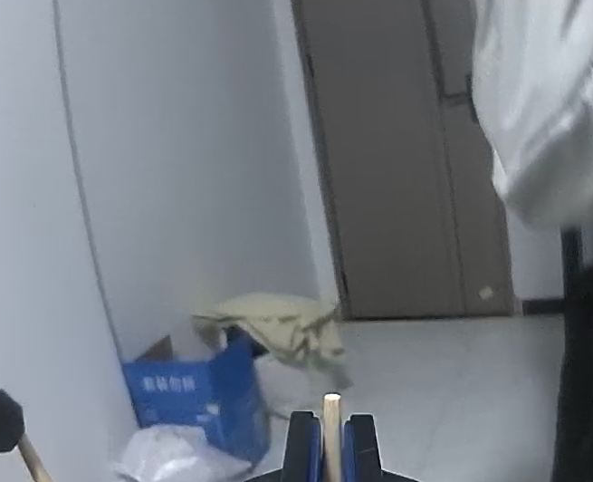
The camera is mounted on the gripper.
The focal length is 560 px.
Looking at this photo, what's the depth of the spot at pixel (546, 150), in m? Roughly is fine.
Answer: 0.32 m
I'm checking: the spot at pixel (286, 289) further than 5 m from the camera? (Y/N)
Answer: N
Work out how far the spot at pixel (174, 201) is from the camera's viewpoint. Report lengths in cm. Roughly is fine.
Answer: 169 cm
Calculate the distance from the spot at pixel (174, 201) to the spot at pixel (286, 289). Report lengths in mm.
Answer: 777 mm
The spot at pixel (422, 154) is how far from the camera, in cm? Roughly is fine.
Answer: 233 cm
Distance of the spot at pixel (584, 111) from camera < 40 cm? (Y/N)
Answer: Y
